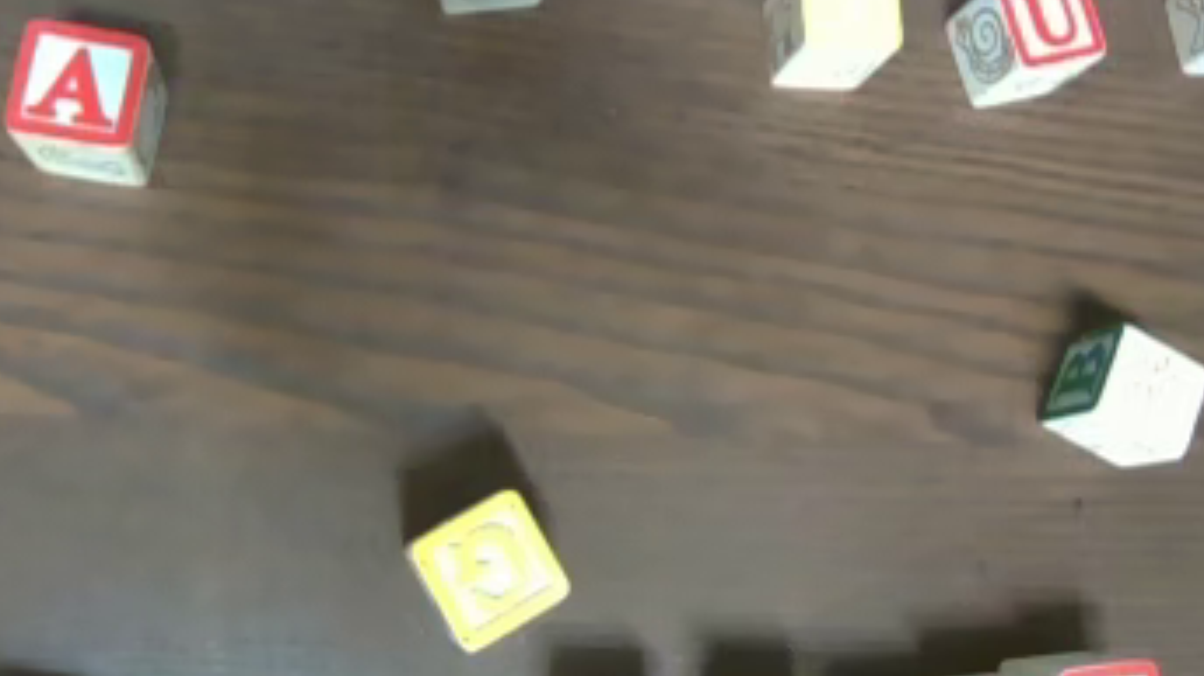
(1) If you reflected this image in a mirror held along its bottom edge, would the reflection show the red-edged cube near (89, 106) to the right or left of the yellow-sided cube near (484, 565)?
Solution: left
(2) Counting objects from the left edge of the photo, would the yellow-sided cube near (484, 565) be counted before the red-edged cube near (89, 106)?
Solution: no
